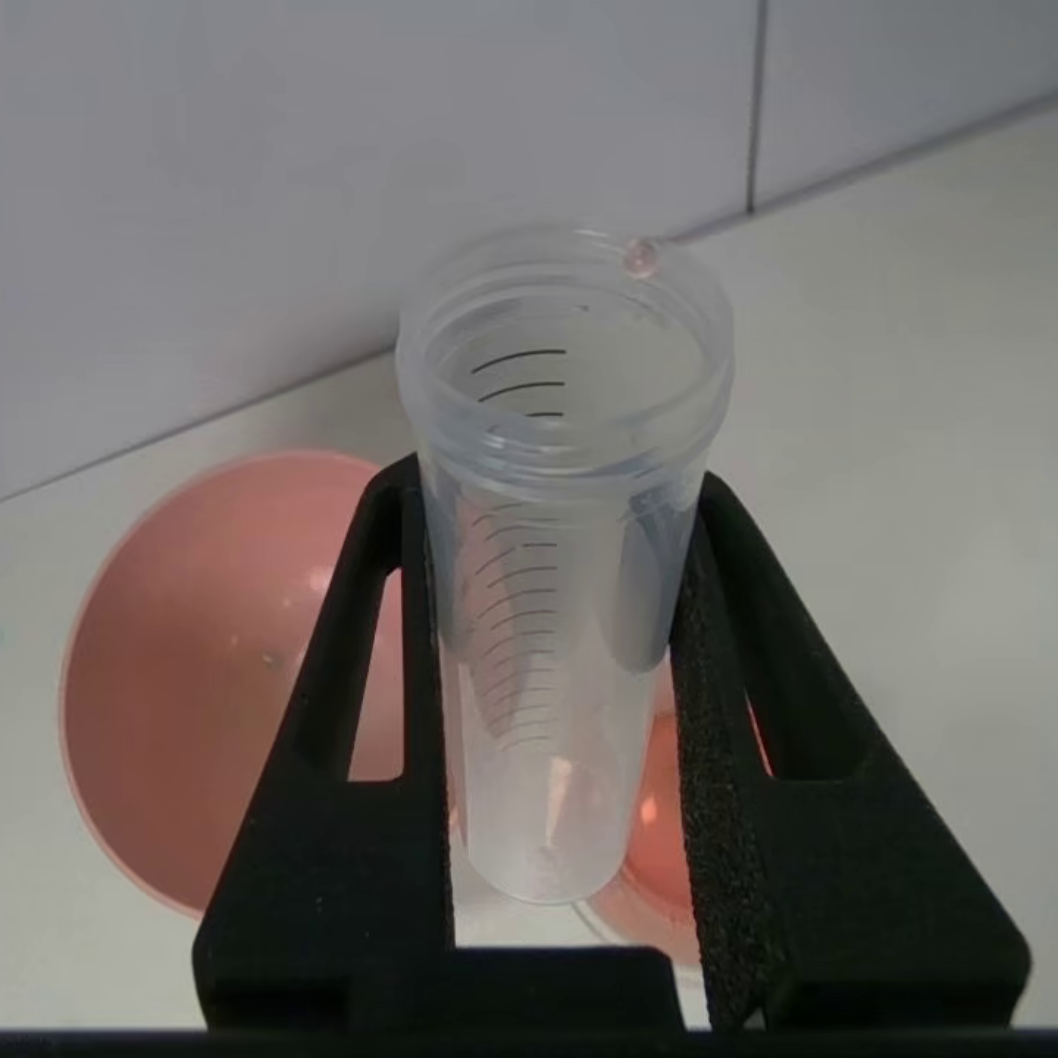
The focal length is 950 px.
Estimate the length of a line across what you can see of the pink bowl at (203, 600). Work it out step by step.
True size ≈ 13.4 cm
Opposite edges: (109, 855), (258, 458)
Size in the image = √((258 - 109)² + (855 - 458)²) = 424 px
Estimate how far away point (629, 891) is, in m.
0.321
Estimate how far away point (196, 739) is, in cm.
35.1
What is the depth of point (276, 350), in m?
0.381
